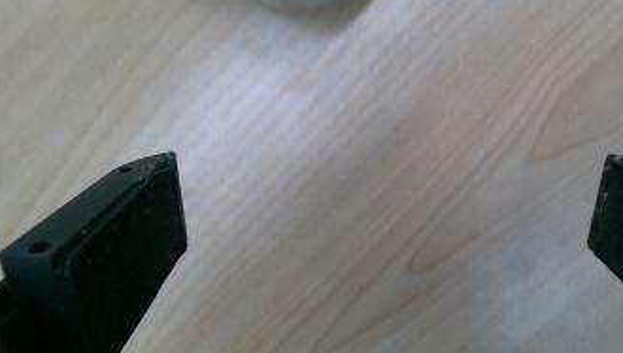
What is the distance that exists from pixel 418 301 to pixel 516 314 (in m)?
0.04

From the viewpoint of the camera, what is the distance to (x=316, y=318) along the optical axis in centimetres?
15.7

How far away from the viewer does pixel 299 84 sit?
0.15 m

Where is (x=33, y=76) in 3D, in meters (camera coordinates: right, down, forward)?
(-0.108, -0.039, 0.166)

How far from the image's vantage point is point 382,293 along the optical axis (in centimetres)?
15.1

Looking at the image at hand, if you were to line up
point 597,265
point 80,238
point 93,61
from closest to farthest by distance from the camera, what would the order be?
1. point 80,238
2. point 597,265
3. point 93,61

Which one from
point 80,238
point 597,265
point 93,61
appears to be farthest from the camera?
point 93,61

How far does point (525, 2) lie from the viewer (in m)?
0.13

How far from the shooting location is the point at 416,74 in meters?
0.14

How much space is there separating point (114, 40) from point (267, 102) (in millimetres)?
63

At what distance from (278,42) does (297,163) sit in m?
0.04

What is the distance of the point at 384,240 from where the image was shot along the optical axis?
0.488 feet

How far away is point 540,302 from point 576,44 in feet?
0.30

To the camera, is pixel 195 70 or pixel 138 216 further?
pixel 195 70

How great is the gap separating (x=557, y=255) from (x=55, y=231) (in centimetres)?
14.7

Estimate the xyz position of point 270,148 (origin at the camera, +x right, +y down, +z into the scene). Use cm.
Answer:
(-1.5, -1.1, 15.2)

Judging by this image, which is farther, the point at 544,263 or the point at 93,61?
the point at 93,61

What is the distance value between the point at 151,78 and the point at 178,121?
1.9 centimetres

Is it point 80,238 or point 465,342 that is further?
point 465,342

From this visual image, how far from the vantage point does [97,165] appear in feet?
0.54

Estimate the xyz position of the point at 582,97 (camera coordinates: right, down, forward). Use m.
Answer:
(0.092, -0.027, 0.131)

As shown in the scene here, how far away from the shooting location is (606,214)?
81 millimetres

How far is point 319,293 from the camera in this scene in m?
0.15
